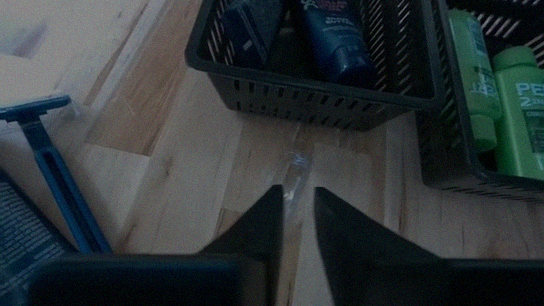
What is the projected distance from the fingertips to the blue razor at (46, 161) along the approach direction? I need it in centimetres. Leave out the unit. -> 2.9
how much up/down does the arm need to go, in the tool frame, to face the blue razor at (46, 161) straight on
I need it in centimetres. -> up: 0.6
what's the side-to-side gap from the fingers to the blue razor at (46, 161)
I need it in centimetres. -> left: 12.3
